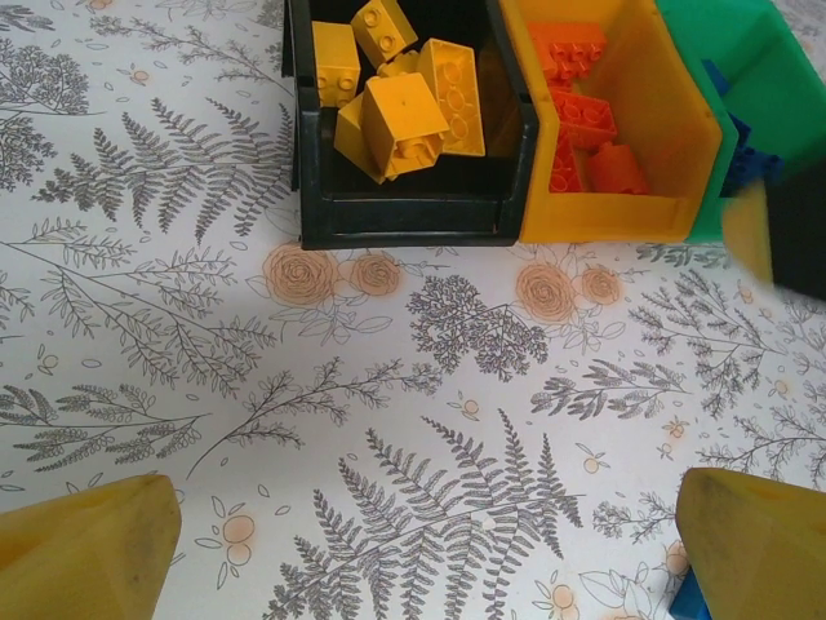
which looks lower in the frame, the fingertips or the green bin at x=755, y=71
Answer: the fingertips
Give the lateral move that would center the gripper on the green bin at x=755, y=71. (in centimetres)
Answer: right by 25.7cm
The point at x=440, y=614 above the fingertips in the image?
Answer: no
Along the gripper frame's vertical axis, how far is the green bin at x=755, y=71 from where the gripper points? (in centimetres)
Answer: up by 7.0cm
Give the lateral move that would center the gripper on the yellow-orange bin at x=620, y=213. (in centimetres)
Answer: right by 11.7cm
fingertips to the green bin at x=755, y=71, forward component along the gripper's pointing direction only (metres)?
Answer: 0.357m
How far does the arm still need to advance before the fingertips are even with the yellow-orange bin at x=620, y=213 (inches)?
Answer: 8.7in
